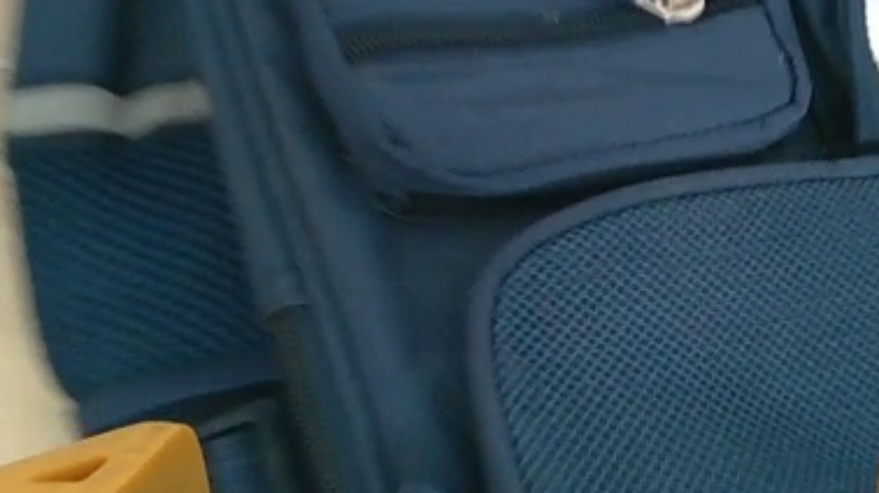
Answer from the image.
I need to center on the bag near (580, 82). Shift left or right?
right
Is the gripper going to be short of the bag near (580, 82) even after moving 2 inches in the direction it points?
Yep
